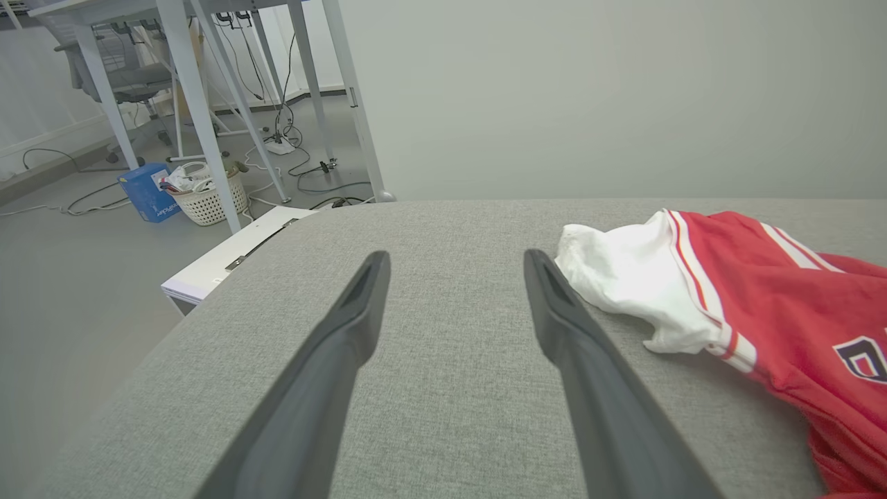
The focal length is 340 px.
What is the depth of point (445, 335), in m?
0.237
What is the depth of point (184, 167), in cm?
133.3
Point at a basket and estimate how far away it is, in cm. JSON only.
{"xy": [202, 205], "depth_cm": 118.7}
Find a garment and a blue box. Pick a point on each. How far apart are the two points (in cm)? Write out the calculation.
Garment: at (750, 299), depth: about 21.2 cm
Blue box: at (155, 205), depth: about 128.1 cm
Difference in the image plane: about 132.7 cm
Depth difference = 128.1 - 21.2 = 106.9 cm
Distance = sqrt(difference in the image plane^2 + depth difference^2) = sqrt(132.7^2 + 106.9^2) = 170.4 cm
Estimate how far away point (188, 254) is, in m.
1.095
